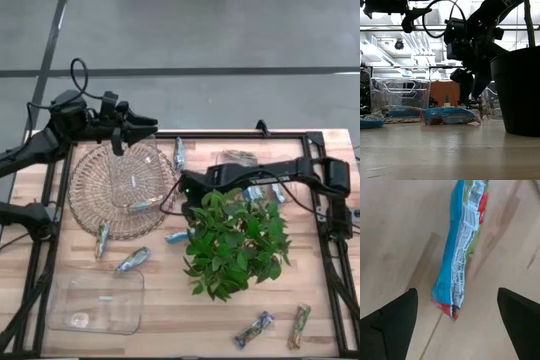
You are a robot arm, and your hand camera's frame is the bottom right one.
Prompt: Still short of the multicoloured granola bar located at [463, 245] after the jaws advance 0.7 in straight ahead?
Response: Yes

